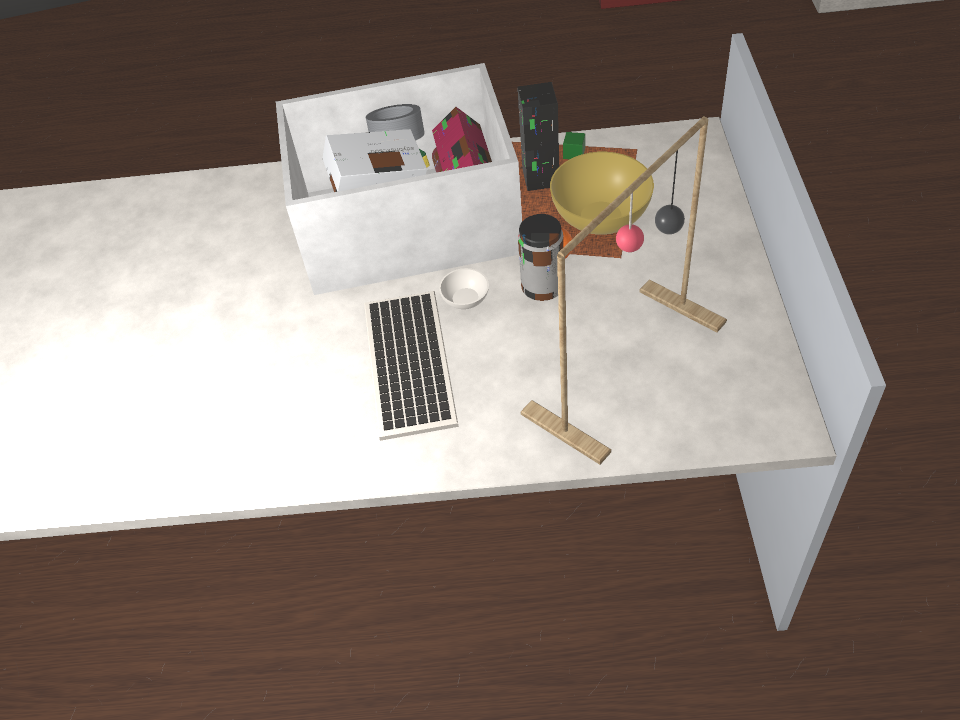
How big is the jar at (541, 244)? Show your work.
Actual span ≈ 15.6 cm
Opposite edges: (541, 214), (541, 300)
Span in the image = 300 - 214 = 86 px
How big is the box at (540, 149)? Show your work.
Actual span ≈ 20.9 cm
Opposite edges: (536, 84), (543, 188)
Span in the image = sqrt((543 - 536)^2 + (188 - 84)^2) = 104 px
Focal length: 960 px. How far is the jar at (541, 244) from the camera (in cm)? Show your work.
Distance = focal length * actual span / span in the image = 960 * 15.6 / 86 = 174.1 cm
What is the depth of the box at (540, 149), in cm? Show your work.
Distance = focal length * actual span / span in the image = 960 * 20.9 / 104 = 192.9 cm
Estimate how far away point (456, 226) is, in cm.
172.3
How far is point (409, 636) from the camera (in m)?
2.03
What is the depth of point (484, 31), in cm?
342.6
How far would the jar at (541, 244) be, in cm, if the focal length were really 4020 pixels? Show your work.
Distance = focal length * actual span / span in the image = 4020 * 15.6 / 86 = 729.2 cm
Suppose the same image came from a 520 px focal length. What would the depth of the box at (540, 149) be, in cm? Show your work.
Distance = focal length * actual span / span in the image = 520 * 20.9 / 104 = 104.5 cm
